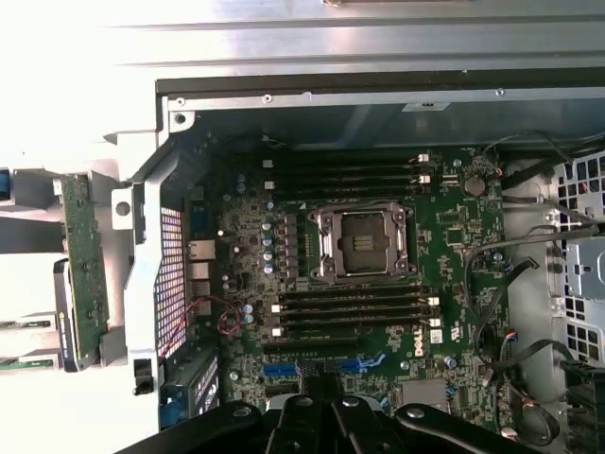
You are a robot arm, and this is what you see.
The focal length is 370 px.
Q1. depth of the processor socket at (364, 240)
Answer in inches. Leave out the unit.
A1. 14.3

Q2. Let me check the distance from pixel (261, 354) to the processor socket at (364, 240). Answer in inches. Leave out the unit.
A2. 5.8

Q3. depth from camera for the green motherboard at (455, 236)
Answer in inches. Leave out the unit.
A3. 14.5

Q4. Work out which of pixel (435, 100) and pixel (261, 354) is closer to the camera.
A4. pixel (435, 100)

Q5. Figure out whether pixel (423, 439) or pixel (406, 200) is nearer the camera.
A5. pixel (423, 439)

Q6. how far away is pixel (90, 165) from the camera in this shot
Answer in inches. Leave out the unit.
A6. 14.8

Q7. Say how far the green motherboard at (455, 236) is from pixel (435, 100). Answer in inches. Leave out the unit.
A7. 6.7

